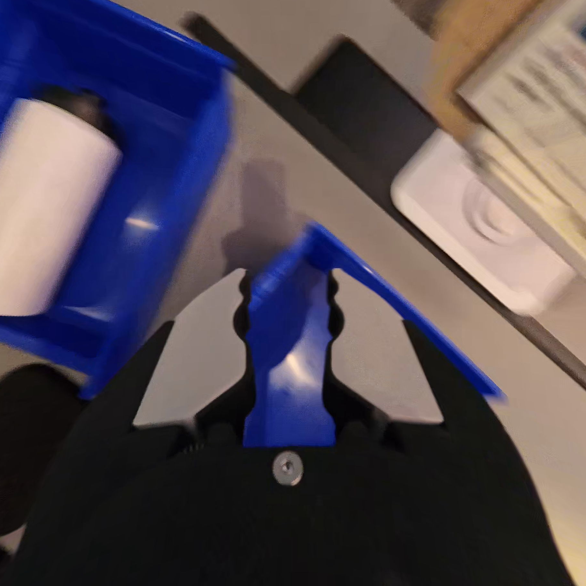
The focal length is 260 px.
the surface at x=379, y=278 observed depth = 201 mm
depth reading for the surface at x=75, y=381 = 298 mm
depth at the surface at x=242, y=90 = 287 mm
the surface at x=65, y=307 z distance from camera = 291 mm
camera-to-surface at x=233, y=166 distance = 291 mm
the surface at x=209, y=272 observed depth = 297 mm
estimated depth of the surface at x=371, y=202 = 300 mm
